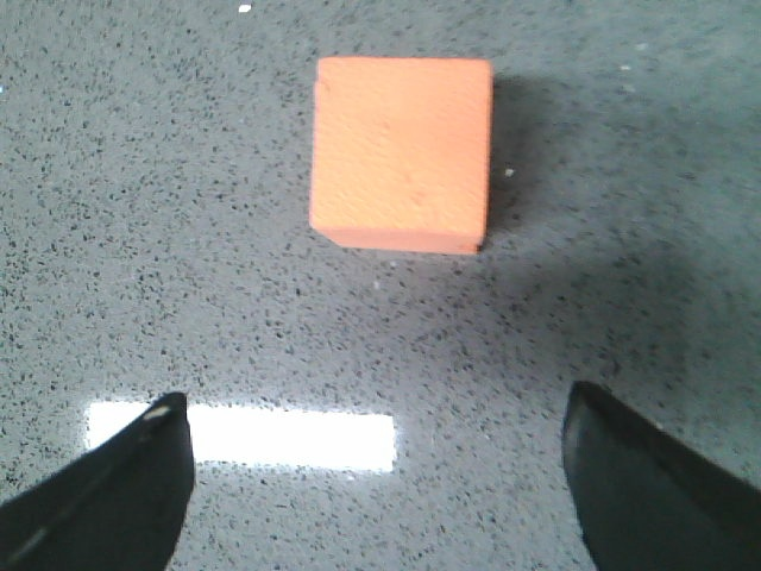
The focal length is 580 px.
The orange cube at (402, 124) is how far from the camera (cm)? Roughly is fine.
20 centimeters
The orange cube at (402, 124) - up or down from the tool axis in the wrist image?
up
